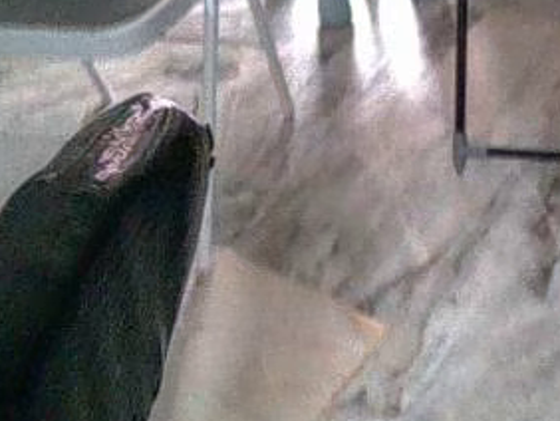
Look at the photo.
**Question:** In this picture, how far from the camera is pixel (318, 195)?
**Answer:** approx. 132.6 cm

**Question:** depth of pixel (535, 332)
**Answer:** approx. 104.3 cm

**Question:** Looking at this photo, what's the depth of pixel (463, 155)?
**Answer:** approx. 130.8 cm

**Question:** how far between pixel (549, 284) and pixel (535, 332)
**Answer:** approx. 8.7 cm

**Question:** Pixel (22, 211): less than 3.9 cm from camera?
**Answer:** no

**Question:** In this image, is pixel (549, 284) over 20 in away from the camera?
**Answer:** yes

